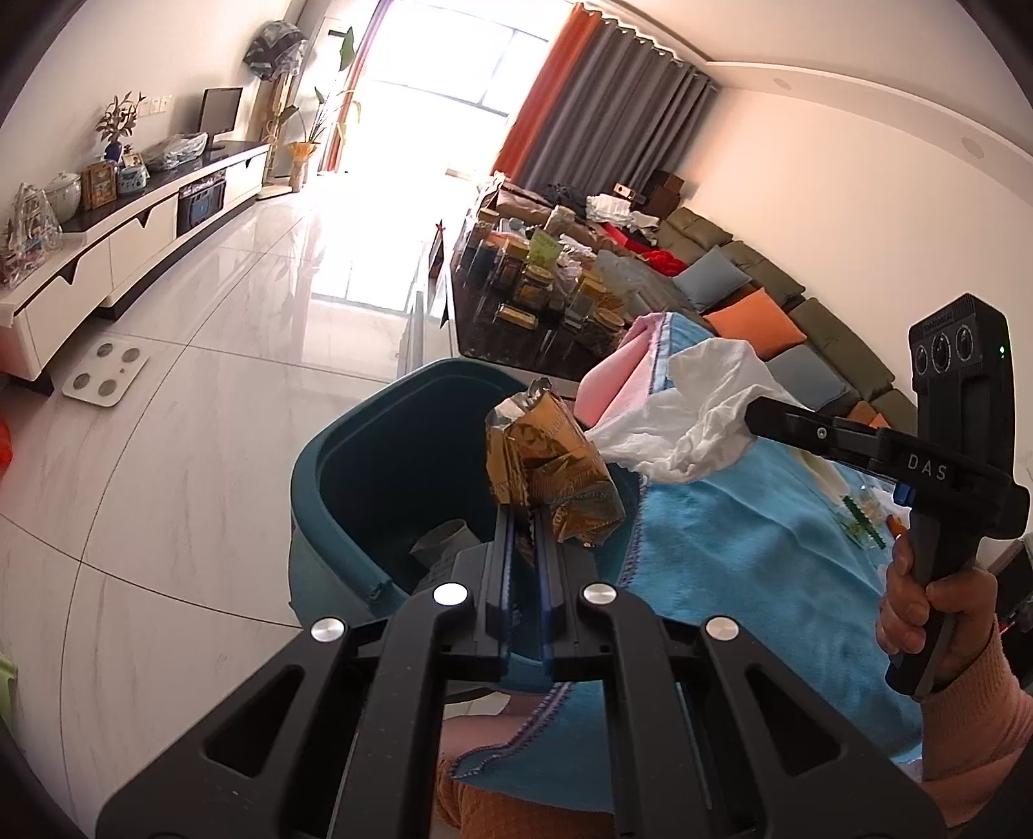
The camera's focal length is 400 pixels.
* **spatial distance the crumpled gold snack wrapper at pixel (549, 468) to the sofa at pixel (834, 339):** 2126 mm.
* **the crumpled gold snack wrapper end-to-end length:** 61 mm.
* **the sofa or the crumpled gold snack wrapper in front:** The crumpled gold snack wrapper.
* **the blue cloth distance from lens:** 169 mm.
